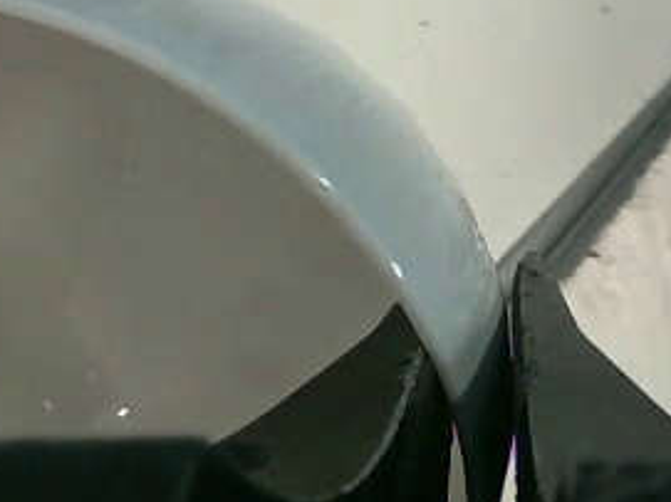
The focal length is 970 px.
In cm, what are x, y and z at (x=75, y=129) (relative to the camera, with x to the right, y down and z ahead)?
(-4.0, -2.0, 16.3)

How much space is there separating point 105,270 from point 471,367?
0.271 feet

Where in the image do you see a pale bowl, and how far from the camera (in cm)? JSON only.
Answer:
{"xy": [48, 233], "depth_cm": 17.3}

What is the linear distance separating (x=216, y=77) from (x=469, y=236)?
3.9cm

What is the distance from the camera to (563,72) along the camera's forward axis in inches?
13.75

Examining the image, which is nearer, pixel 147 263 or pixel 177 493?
pixel 177 493

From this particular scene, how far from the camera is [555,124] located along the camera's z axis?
1.121ft

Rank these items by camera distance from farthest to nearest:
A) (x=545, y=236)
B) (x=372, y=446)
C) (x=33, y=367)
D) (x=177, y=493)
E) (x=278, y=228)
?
(x=545, y=236) > (x=33, y=367) > (x=278, y=228) > (x=372, y=446) > (x=177, y=493)

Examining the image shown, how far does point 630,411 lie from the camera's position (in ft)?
0.286

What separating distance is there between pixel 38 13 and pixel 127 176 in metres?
0.058

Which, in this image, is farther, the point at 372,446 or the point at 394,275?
the point at 394,275

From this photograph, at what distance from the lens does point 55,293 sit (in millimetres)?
179

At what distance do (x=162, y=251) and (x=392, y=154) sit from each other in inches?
2.45

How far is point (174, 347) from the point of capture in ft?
0.594

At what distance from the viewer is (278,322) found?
0.172 metres

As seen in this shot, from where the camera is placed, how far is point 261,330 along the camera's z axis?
0.174 meters

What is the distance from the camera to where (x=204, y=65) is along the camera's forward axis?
0.379 ft

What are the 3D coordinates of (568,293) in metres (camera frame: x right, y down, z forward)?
(0.078, 0.015, 0.321)
